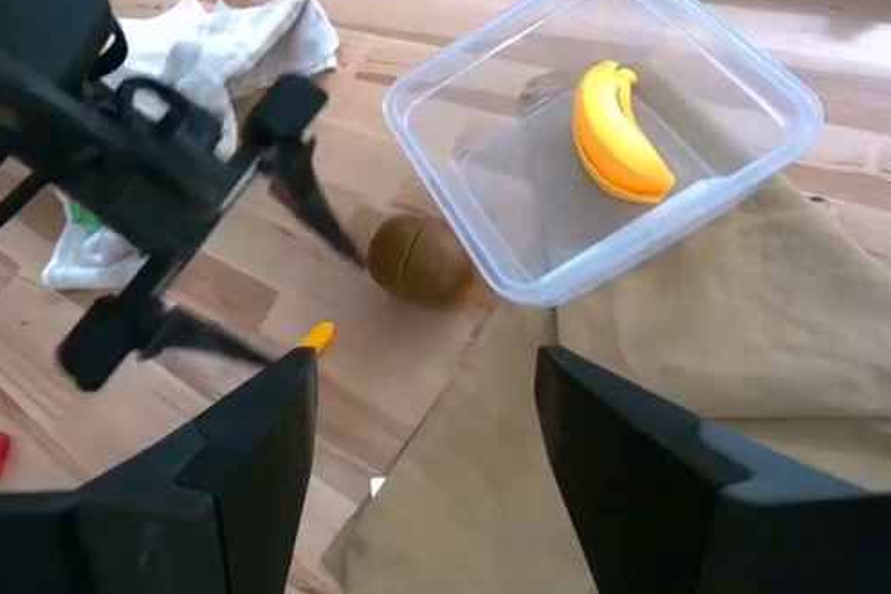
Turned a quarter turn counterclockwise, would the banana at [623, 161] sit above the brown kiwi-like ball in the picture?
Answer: yes
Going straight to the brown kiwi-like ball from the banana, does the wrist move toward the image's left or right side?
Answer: left
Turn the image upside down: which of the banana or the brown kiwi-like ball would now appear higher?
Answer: the brown kiwi-like ball
